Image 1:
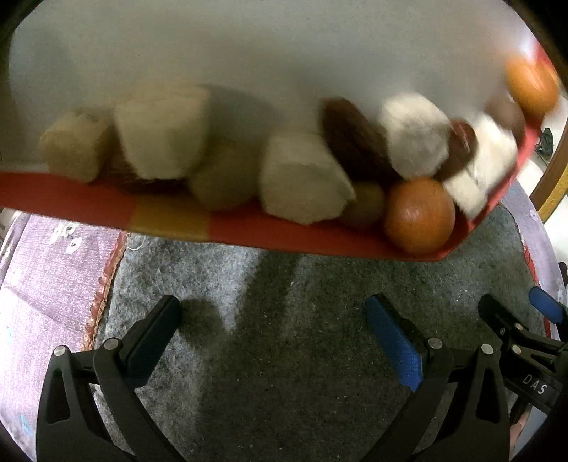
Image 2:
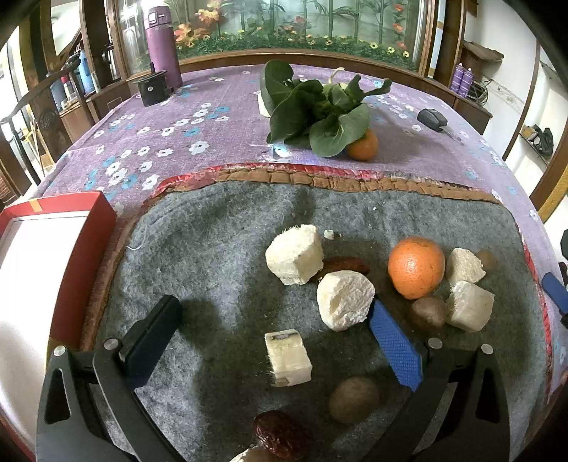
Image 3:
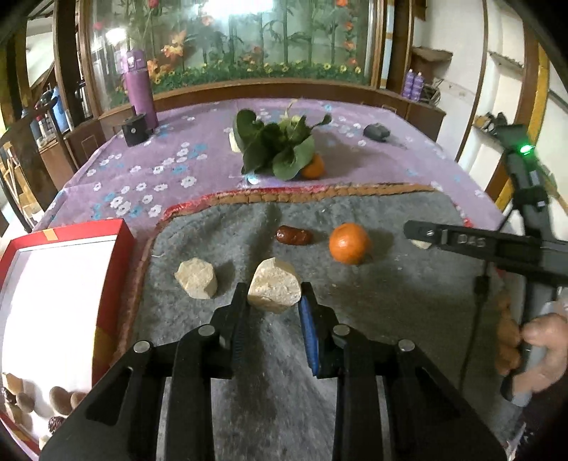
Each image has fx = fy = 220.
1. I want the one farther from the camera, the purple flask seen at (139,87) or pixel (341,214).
Probably the purple flask seen at (139,87).
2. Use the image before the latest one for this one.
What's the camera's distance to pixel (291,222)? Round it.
Maybe 13 cm.
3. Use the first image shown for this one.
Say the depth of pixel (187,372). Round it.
8 cm from the camera.
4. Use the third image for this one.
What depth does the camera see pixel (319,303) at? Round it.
Around 16 cm.
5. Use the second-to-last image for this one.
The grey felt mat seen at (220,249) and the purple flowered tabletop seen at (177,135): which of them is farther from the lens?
The farther one is the purple flowered tabletop.
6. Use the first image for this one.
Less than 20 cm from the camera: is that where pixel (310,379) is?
Yes
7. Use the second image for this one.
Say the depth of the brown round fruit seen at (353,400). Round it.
Roughly 6 cm.
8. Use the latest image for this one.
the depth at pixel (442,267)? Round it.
17 cm.
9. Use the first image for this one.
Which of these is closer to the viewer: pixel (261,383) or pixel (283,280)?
Pixel (261,383) is nearer the lens.
